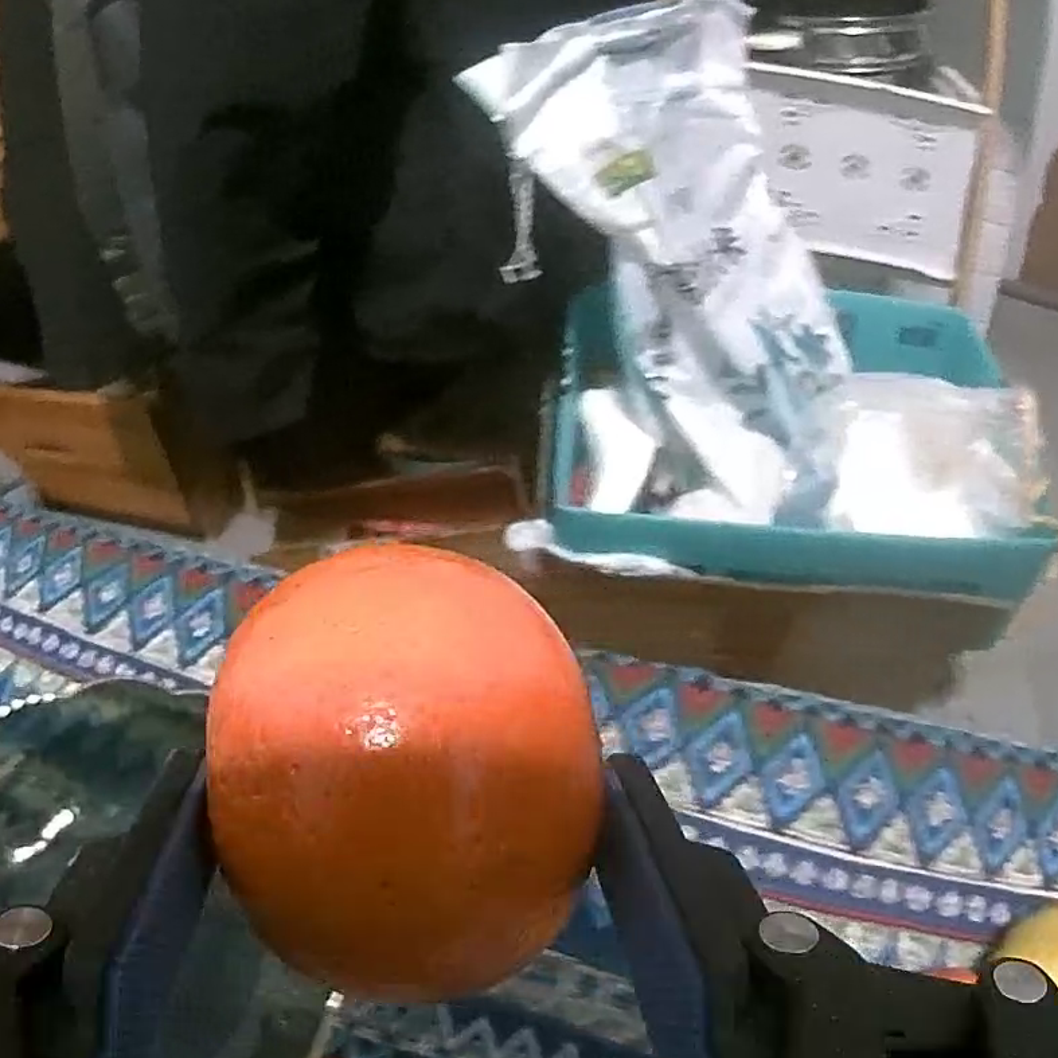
<question>If the round orange located at <408, 783> and the yellow fruit located at <1057, 940> were towed in a line straight toward the camera, would the yellow fruit located at <1057, 940> be in front?</question>
<answer>no</answer>
<question>Would the round orange located at <408, 783> need a longer hook than the yellow fruit located at <1057, 940> to pull it in to the camera?</question>
<answer>no</answer>
<question>Seen by the camera, which item is not farther right, the yellow fruit located at <1057, 940> or the round orange located at <408, 783>?</question>
<answer>the round orange</answer>
<question>Quick one: tapping the round orange located at <408, 783> to move it farther from the yellow fruit located at <1057, 940>. right or left side, as seen in the image?</question>
<answer>right</answer>
